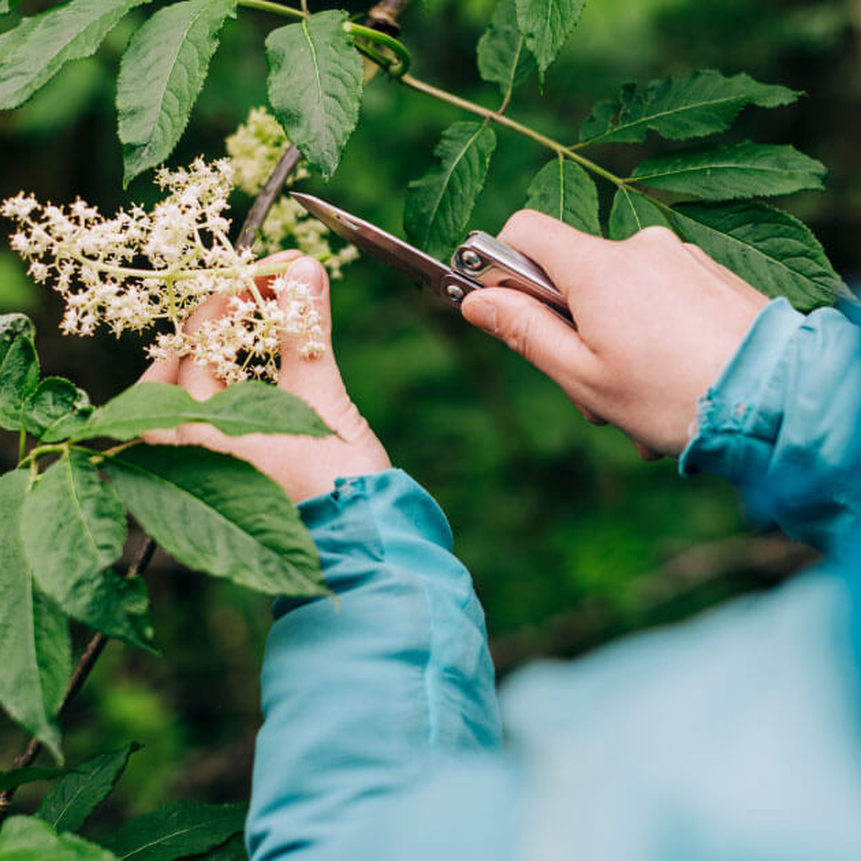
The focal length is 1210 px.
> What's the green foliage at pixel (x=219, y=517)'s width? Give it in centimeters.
4.3 centimeters.
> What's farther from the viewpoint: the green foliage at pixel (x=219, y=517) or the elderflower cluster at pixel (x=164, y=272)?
The elderflower cluster.
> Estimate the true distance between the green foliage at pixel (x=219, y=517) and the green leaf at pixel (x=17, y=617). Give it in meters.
0.080 meters.
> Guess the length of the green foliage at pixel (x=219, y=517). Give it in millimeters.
89 millimeters.
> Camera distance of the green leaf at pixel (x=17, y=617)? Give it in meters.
0.434 meters.
